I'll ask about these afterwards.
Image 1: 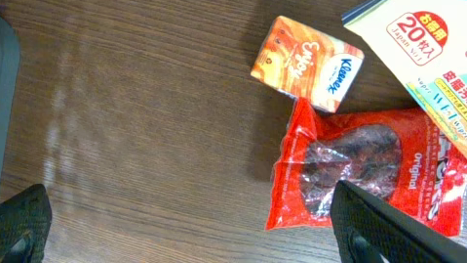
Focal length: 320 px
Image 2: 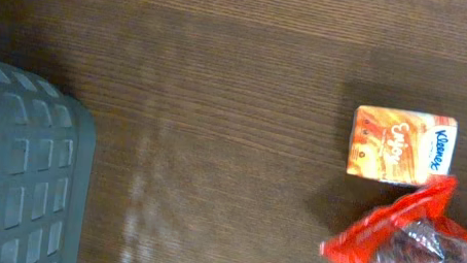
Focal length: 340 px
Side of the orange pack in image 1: right.
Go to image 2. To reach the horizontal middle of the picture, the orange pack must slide left.
